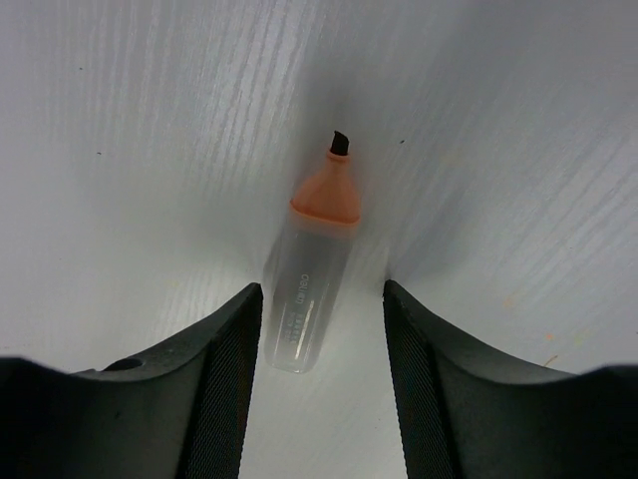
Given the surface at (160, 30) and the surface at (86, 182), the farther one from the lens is the surface at (86, 182).
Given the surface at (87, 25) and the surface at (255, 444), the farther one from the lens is the surface at (255, 444).
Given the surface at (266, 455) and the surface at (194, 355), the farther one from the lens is the surface at (266, 455).
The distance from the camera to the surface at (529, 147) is 4.5 in.
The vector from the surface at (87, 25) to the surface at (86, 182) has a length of 2.1 in.
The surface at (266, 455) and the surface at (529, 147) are 8.6 in apart.
